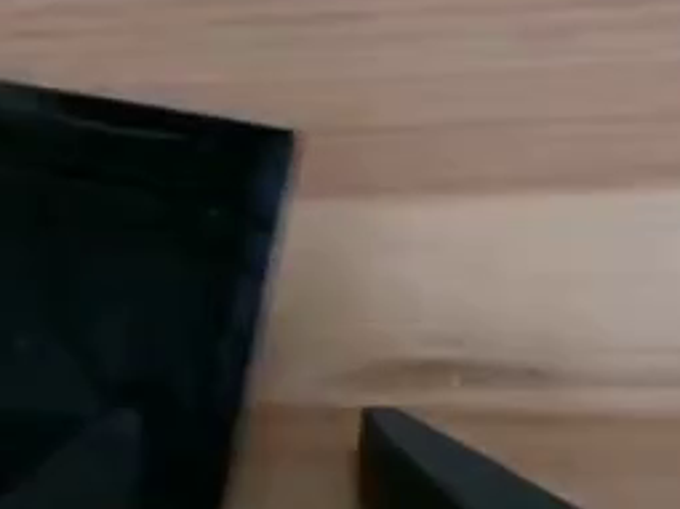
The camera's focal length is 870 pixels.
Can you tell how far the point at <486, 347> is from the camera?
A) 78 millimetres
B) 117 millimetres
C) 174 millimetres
B
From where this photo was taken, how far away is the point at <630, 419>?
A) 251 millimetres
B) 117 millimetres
B
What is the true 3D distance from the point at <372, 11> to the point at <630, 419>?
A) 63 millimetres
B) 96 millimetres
A
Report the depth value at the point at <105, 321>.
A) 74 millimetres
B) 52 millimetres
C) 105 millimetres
C
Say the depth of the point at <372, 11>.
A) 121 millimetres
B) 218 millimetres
A
